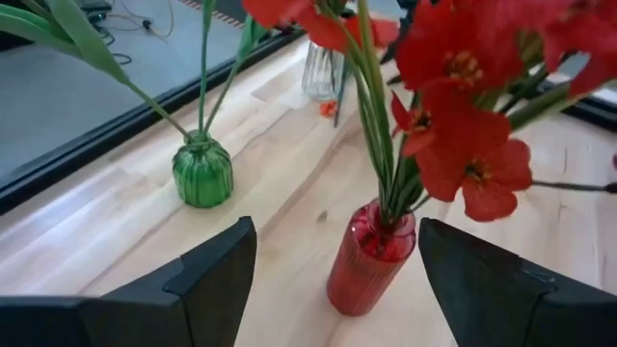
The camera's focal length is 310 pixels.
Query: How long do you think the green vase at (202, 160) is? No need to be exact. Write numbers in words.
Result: nine centimetres
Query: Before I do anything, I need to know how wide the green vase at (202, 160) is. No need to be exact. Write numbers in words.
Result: six centimetres
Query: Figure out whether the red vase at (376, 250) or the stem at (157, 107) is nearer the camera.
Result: the red vase
